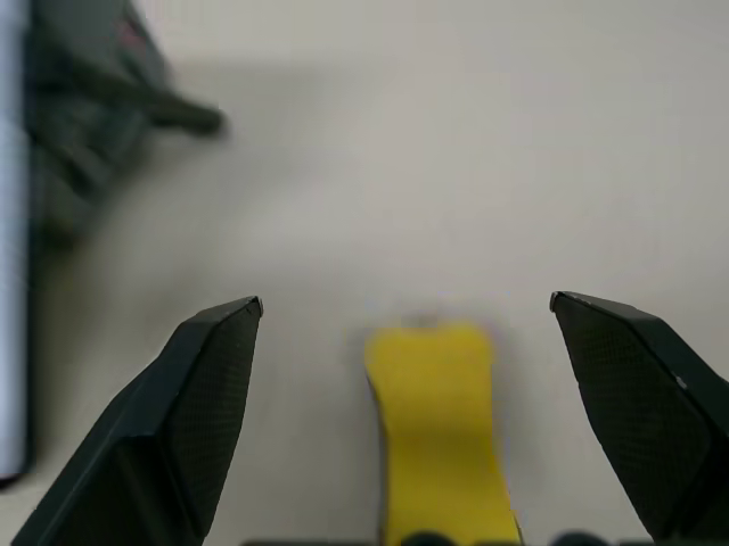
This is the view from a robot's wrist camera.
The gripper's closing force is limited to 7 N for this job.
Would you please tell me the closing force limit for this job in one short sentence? The closing force is limited to 7 N.
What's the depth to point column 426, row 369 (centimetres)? 13.0 cm
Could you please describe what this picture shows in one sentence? Two dark gripper fingers are open above a pale surface with a blurry yellow object between them, and some dark and grey items are partly visible at the left.
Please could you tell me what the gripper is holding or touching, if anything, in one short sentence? The gripper does not appear to be holding anything.
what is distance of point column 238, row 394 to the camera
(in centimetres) 8.8 cm
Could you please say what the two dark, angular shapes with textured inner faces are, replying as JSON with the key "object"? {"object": "gripper fingers"}
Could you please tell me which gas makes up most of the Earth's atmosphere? Nitrogen.
